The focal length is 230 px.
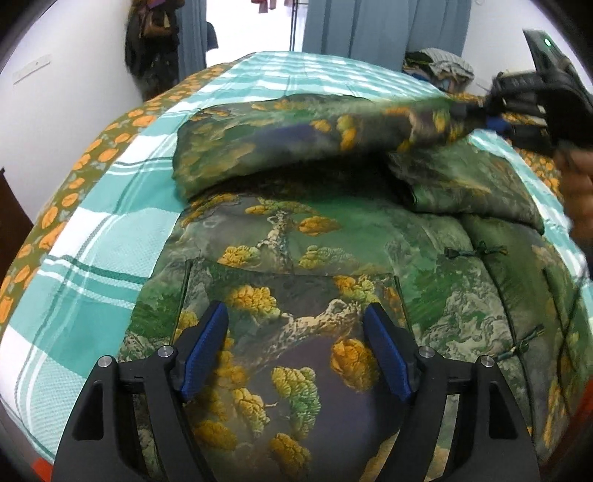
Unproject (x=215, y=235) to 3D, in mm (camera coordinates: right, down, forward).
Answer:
(-54, -8, 148)

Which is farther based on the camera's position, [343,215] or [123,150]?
[123,150]

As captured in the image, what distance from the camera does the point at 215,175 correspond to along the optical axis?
17.6 centimetres

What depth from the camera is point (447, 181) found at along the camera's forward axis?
0.20 metres

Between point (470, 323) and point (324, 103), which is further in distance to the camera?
point (324, 103)

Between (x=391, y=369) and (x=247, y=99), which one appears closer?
(x=391, y=369)

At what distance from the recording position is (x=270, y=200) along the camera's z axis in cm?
18.0

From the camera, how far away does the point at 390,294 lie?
128 millimetres

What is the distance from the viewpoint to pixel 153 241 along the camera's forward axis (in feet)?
0.56

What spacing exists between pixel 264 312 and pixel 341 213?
100 mm

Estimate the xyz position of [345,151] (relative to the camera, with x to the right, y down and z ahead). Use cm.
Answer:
(3.7, -7.1, 15.6)

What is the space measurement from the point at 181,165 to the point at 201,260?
0.12 meters

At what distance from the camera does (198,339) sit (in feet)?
0.26

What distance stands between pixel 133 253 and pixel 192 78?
2.512ft

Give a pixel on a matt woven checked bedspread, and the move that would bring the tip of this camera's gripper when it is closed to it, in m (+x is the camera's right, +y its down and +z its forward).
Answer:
(111, 237), offset (-0.174, -0.044, 0.035)

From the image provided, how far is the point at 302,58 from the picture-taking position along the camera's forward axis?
0.94 meters

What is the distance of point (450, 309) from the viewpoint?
118 mm

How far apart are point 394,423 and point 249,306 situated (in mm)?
100
